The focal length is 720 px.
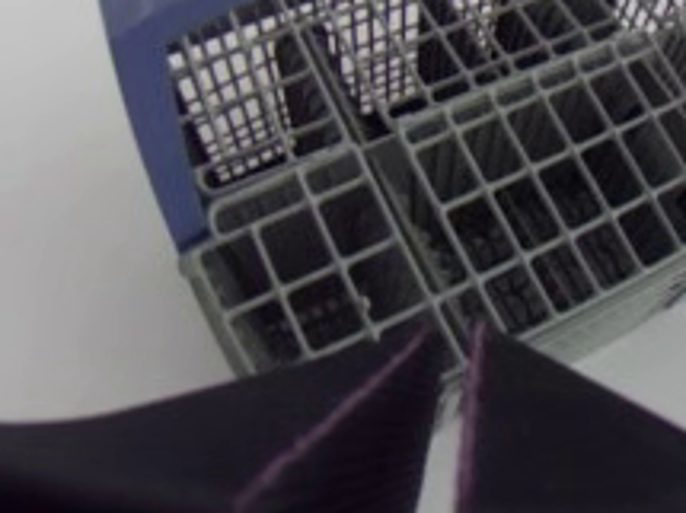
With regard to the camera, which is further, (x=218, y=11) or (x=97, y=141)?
(x=97, y=141)

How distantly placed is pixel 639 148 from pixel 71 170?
273 millimetres

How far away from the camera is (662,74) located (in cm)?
20.7

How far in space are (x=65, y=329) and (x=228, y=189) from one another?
16.6 cm

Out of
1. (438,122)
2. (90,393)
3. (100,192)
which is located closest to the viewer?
(438,122)

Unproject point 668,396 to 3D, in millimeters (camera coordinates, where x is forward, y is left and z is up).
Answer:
(290, -138, -65)

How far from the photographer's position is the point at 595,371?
29.7cm

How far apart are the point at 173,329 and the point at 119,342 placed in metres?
0.027

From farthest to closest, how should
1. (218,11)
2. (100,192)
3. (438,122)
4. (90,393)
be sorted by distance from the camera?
(100,192) > (90,393) > (438,122) > (218,11)

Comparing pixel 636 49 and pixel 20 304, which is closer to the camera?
pixel 636 49

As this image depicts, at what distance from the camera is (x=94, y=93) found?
1.209 ft

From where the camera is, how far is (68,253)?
0.336 m

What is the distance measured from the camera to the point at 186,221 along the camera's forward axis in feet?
0.616

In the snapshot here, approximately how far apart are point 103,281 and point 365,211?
0.175 metres

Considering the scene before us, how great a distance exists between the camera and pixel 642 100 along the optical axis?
0.204 m

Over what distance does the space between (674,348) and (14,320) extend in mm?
307

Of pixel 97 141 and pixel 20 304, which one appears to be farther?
pixel 97 141

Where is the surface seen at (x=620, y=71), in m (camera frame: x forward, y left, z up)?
(0.206, -0.085, 0.057)

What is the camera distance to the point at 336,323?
7.95 inches

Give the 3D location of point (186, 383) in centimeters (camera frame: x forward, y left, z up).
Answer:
(30.9, 6.9, -5.6)

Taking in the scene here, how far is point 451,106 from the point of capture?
0.661 feet

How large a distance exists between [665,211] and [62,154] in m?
0.292

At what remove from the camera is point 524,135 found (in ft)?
0.677
